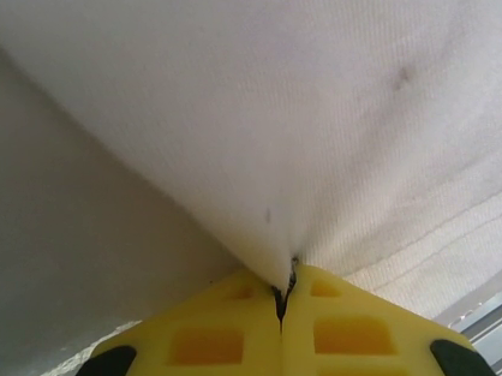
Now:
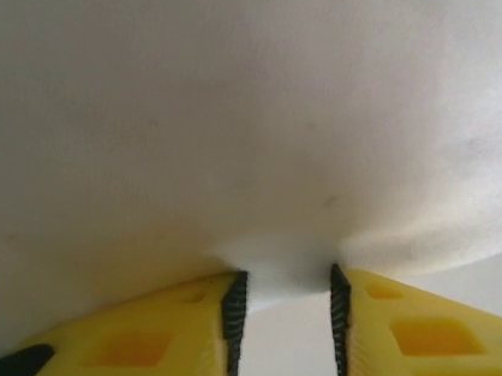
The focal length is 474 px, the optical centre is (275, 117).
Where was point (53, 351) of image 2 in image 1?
on the gripper
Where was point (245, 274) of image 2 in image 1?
moved
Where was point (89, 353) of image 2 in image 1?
on the gripper
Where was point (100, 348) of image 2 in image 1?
on the gripper
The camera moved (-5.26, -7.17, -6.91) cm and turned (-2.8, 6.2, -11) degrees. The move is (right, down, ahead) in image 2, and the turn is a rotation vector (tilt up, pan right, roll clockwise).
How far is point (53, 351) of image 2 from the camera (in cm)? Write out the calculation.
Same point in image 1: it moves with the camera, so can't triangulate
Estimated depth ≈ 6.3 cm
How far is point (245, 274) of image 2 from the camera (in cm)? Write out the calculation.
Same point in image 1: it moved, so can't triangulate
Estimated depth ≈ 8.7 cm
